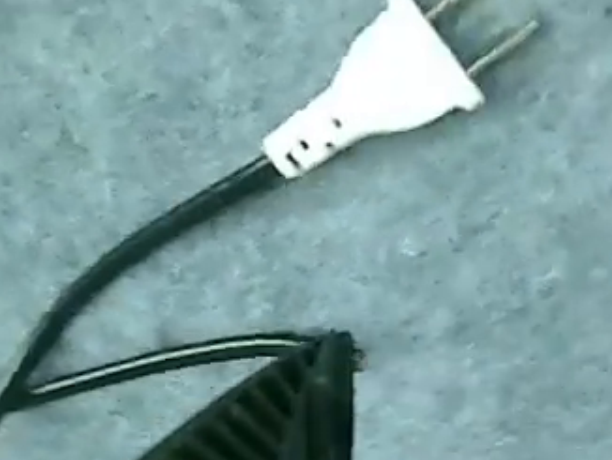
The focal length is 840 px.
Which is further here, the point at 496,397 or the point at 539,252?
the point at 496,397

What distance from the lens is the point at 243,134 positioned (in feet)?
0.540

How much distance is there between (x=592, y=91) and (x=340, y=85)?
4.8 centimetres

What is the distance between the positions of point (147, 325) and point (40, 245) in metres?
0.028

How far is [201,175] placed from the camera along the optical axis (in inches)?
6.69

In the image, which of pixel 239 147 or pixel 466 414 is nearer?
pixel 239 147

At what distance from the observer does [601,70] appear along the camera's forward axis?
0.504 ft

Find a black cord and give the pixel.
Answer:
(72, 303)

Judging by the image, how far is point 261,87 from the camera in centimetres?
15.9

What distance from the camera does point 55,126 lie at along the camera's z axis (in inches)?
6.50

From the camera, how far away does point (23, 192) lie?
0.567 ft

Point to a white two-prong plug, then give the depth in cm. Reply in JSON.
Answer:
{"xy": [382, 83], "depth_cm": 15.0}

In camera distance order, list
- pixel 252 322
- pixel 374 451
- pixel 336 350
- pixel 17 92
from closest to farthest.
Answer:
pixel 336 350 < pixel 17 92 < pixel 252 322 < pixel 374 451

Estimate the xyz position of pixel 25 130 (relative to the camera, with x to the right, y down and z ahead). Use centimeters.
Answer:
(-5.2, -1.9, 16.6)

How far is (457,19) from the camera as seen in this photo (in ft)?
0.492

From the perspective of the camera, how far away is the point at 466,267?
0.589ft

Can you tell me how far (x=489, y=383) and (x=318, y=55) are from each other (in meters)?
0.090

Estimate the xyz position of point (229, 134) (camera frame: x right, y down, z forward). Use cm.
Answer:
(-1.4, -1.8, 16.5)

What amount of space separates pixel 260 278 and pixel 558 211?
0.212ft
